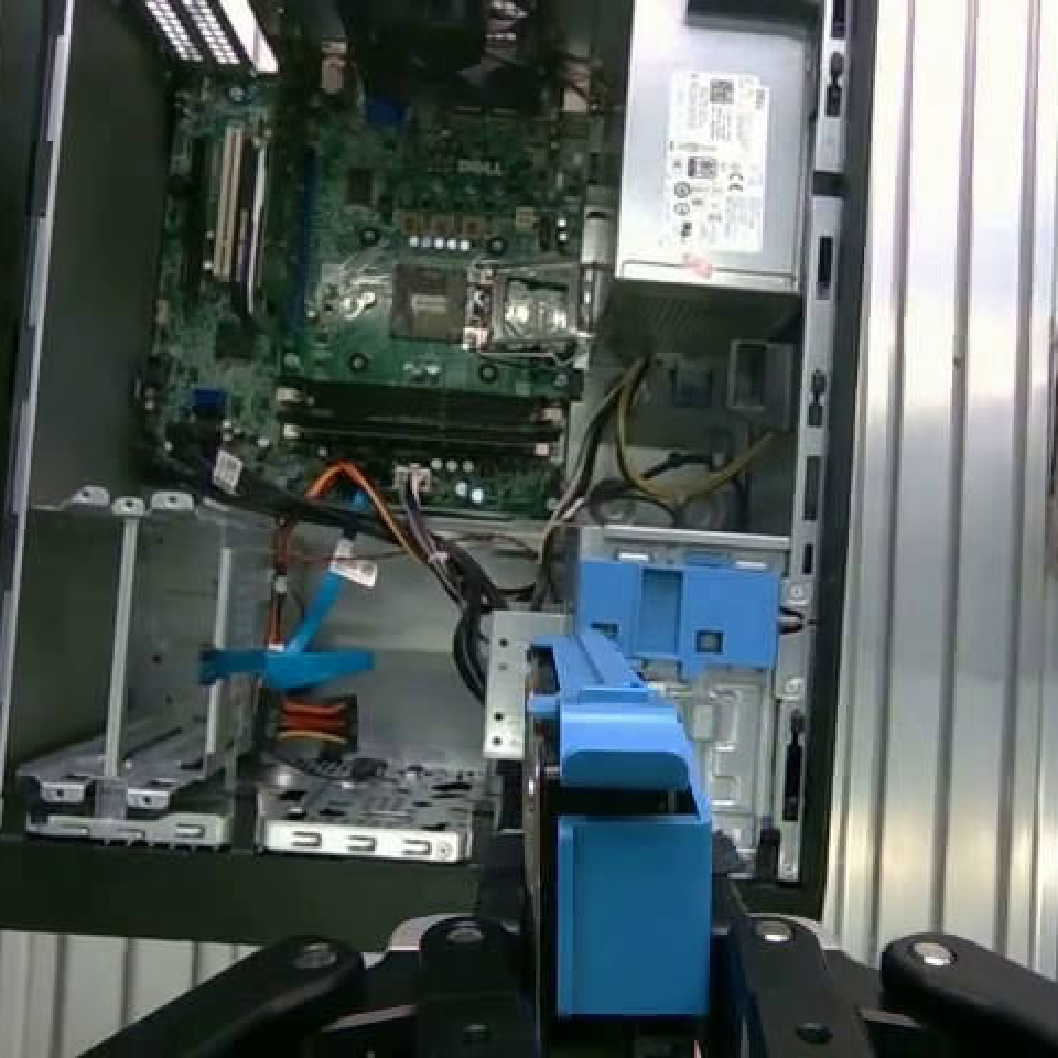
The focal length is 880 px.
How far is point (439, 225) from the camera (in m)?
0.508
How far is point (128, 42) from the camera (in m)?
0.443
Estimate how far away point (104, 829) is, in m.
0.345
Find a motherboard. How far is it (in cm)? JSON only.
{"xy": [371, 303], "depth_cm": 50.5}
